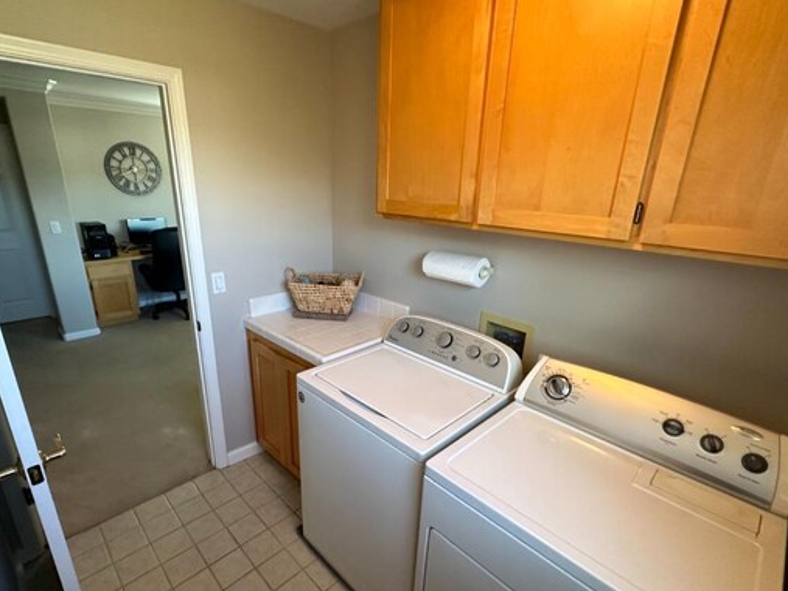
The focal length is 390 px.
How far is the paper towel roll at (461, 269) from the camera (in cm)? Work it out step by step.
Edges: (420, 263), (492, 274)
True span ≈ 30.1 cm
Span in pixels = √((492 − 420)² + (274 − 263)²) = 73 px
Distance from the camera = focal length × true span / span in pixels = 390 × 30.1 / 73 = 160.8 cm
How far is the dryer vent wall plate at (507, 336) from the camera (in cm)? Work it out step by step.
Edges: (481, 312), (533, 351)
True span ≈ 27.0 cm
Span in pixels = √((533 − 481)² + (351 − 312)²) = 65 px
Distance from the camera = focal length × true span / span in pixels = 390 × 27.0 / 65 = 162.0 cm
